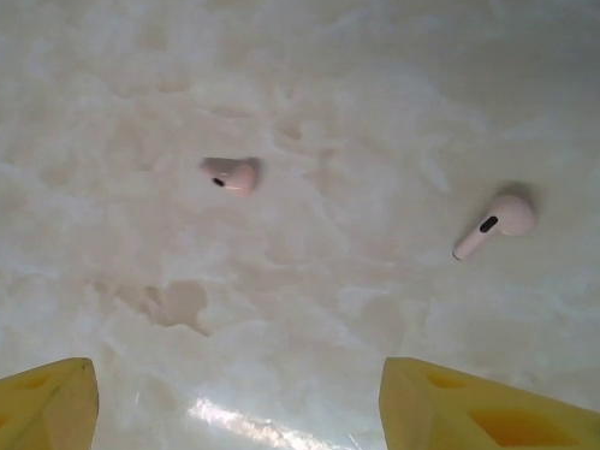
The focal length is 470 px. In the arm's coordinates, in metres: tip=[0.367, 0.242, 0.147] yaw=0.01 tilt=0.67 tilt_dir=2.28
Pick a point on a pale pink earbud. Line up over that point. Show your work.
Pale pink earbud: pixel (237, 176)
Spot straight below the gripper: (371, 294)
Gap right in the picture ≈ -0.060 m
Gap up in the picture ≈ 0.055 m
Picture right, in the arm's axes = (cos(yaw), sin(yaw)) = (cos(0.01), sin(0.01)) = (1.000, 0.010)
Picture up, in the arm's axes = (-sin(yaw), cos(yaw)) = (-0.010, 1.000)
Move = gap right · picture right + gap up · picture up = -0.060 · (1.000, 0.010) + 0.055 · (-0.010, 1.000) = (-0.061, 0.054) m
Target = tip + move = (0.367, 0.242) + (-0.061, 0.054) = (0.306, 0.296) m
Distance to move = √((-0.061)² + 0.054²) = 0.081 m
Lined up already (within 0.02 m)? 0.081 ≥ 0.02, so no
